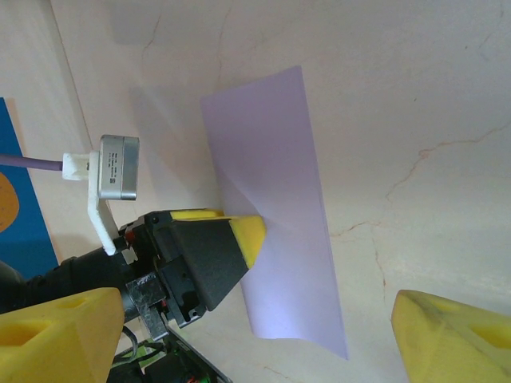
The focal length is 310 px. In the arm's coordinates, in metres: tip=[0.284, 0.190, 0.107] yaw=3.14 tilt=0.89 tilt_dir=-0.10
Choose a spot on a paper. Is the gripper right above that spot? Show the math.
Paper: pixel (258, 121)
Where the gripper would land: (414, 213)
Error right in the image ≈ -0.117 m
Error up in the image ≈ 0.028 m
Image right, in the arm's axes = (cos(yaw), sin(yaw)) = (cos(3.14), sin(3.14)) = (-1.000, 0.002)
Image up, in the arm's axes = (-sin(yaw), cos(yaw)) = (-0.002, -1.000)
Move = error right × image right + error up × image up = -0.117 × (-1.000, 0.002) + 0.028 × (-0.002, -1.000) = (0.117, -0.028) m
Goal = tip + move = (0.284, 0.190) + (0.117, -0.028) = (0.401, 0.162) m
Length of the move = √(0.117² + (-0.028)²) = 0.120 m
Lined up (within 0.02 m)? 0.120 ≥ 0.02, so no
